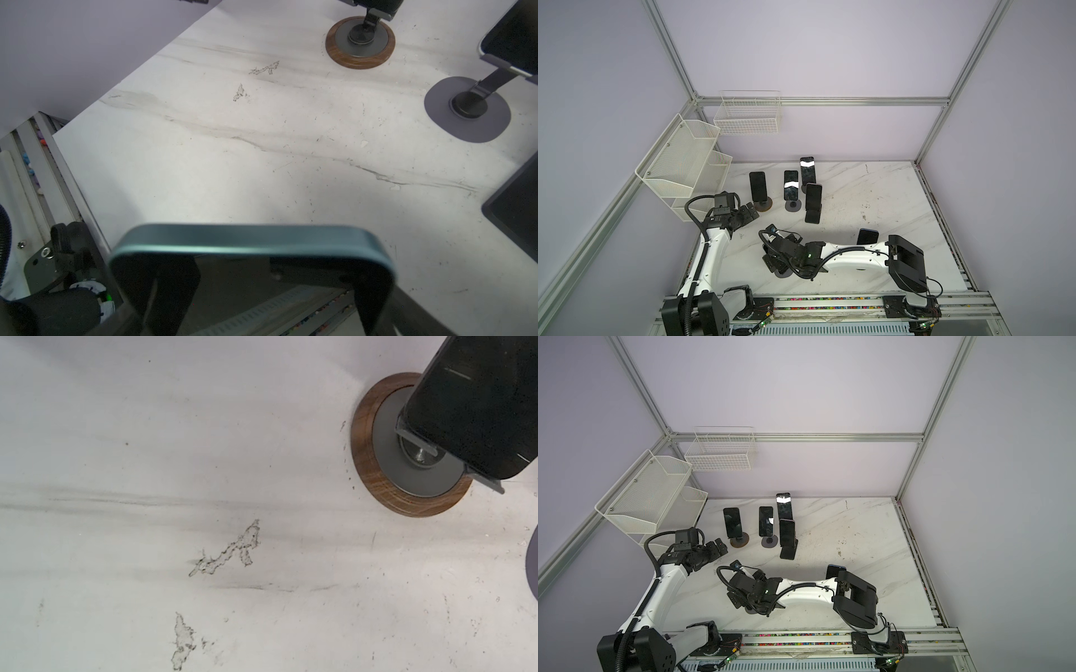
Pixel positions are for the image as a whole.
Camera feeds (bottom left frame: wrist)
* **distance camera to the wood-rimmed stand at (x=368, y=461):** 237 mm
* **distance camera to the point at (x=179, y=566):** 225 mm
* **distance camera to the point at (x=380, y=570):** 234 mm
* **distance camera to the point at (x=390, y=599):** 232 mm
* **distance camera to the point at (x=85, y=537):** 224 mm
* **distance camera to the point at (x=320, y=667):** 222 mm
